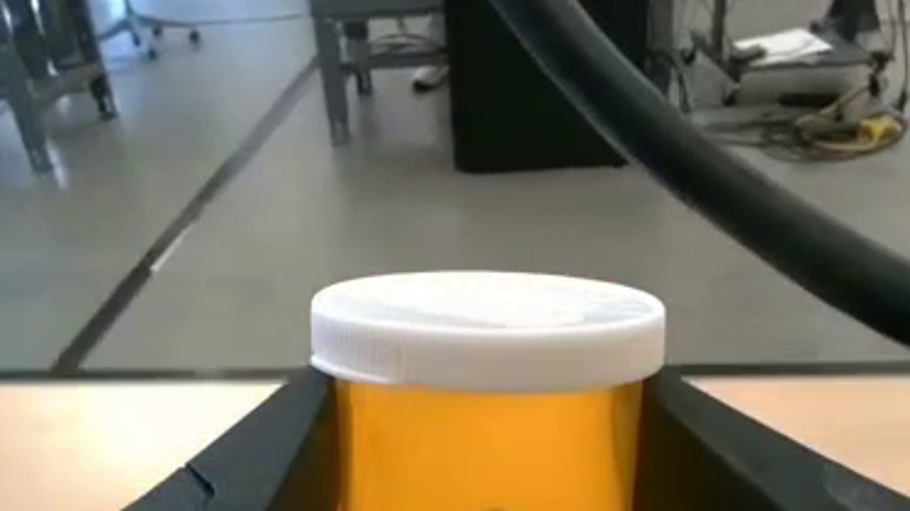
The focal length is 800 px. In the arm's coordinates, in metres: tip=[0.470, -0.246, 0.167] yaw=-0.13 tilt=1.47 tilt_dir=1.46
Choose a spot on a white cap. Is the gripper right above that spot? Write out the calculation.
White cap: at (453, 329)
Where the gripper would land: (500, 409)
Offset right in the image ≈ -0.002 m
Offset up in the image ≈ -0.015 m (measured parallel to the ground, though from here the point appears above the landing spot)
Image right, in the arm's axes = (cos(yaw), sin(yaw)) = (cos(-0.13), sin(-0.13)) = (0.992, -0.130)
Image up, in the arm's axes = (-sin(yaw), cos(yaw)) = (0.130, 0.992)
Move = offset right × image right + offset up × image up = -0.002 × (0.992, -0.130) + (-0.015) × (0.130, 0.992) = (-0.004, -0.015) m
Goal = tip + move = (0.470, -0.246) + (-0.004, -0.015) = (0.466, -0.261) m
Length of the move = √((-0.004)² + (-0.015)²) = 0.016 m
Lined up (within 0.02 m)? 0.016 < 0.02, so yes
